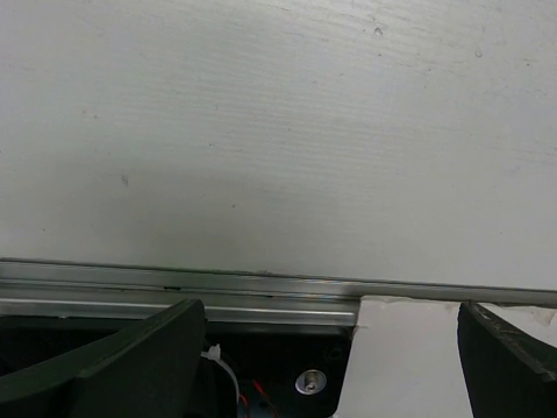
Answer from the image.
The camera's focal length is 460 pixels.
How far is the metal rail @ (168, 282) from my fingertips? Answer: 13.8 centimetres.
